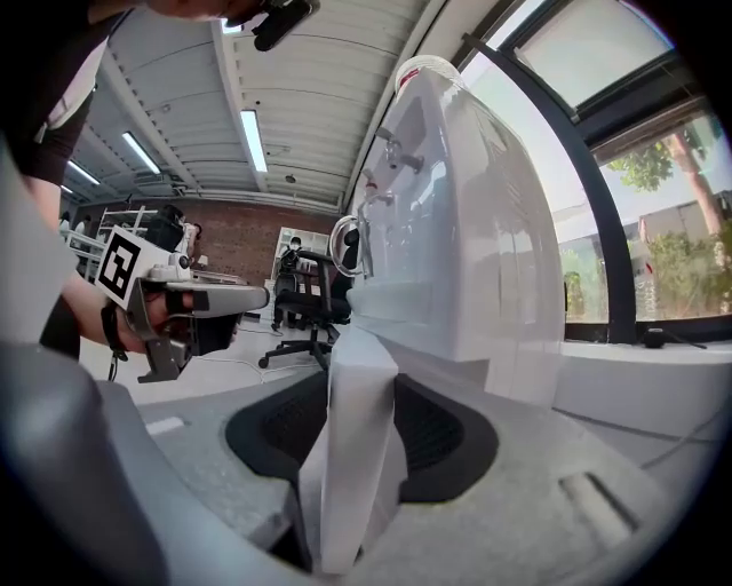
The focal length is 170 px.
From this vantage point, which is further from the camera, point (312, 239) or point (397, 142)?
point (312, 239)

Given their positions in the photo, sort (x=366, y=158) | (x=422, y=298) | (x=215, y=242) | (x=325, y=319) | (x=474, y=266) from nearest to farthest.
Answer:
1. (x=474, y=266)
2. (x=422, y=298)
3. (x=325, y=319)
4. (x=366, y=158)
5. (x=215, y=242)

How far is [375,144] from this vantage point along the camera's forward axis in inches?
75.21

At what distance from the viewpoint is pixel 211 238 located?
303.0 cm

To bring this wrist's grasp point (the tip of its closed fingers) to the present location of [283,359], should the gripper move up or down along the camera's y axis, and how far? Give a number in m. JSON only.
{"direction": "down", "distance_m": 0.469}

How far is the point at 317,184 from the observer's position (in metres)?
3.22

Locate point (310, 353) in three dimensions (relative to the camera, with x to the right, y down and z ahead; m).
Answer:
(-0.367, 0.455, 1.163)

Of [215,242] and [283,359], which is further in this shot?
[215,242]

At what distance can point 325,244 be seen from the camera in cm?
348.6

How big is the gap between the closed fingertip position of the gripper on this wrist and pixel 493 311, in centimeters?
11.5

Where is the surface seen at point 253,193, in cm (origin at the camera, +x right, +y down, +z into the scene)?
(-228.4, -200.2, 301.7)

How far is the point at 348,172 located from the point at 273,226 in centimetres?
192.4

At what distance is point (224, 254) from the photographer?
3117 mm

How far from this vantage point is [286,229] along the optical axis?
3.33 m

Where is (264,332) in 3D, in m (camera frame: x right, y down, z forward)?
(-1.240, 0.552, 2.004)

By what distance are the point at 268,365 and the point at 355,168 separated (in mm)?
2955

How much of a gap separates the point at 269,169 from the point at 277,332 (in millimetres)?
3035

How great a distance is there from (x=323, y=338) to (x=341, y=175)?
299.2cm

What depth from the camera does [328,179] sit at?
9.980 feet

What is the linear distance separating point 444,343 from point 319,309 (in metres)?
0.94

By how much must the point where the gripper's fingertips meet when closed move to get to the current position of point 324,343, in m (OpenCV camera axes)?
(-0.266, 0.342, 1.094)

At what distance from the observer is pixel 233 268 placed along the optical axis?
316.0 cm

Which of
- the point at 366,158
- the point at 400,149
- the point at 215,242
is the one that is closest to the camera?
the point at 400,149

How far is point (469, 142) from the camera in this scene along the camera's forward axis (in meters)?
0.13

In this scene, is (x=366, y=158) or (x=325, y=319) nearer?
(x=325, y=319)

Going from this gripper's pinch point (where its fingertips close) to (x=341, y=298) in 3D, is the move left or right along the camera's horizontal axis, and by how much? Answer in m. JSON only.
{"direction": "left", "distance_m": 0.133}

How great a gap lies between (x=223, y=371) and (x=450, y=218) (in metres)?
1.20
